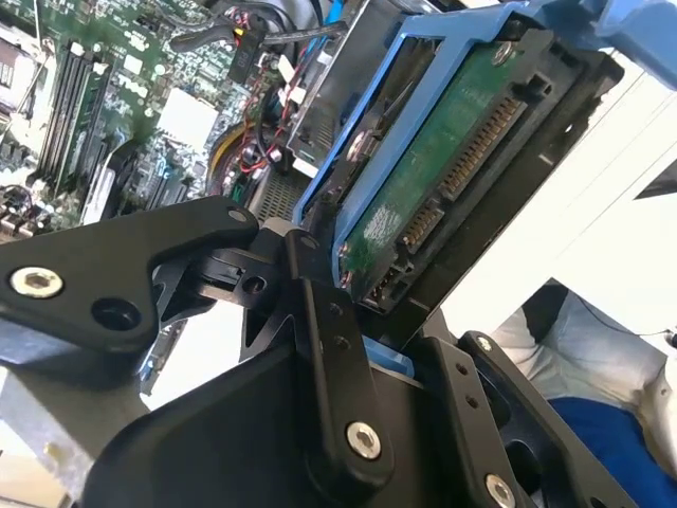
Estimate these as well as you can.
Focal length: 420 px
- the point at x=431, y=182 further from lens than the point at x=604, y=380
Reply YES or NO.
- NO
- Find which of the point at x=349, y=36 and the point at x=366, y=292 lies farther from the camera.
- The point at x=349, y=36
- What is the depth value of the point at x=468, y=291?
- 0.56m
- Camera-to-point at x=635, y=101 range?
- 0.42m
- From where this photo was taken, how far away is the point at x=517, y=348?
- 0.99m
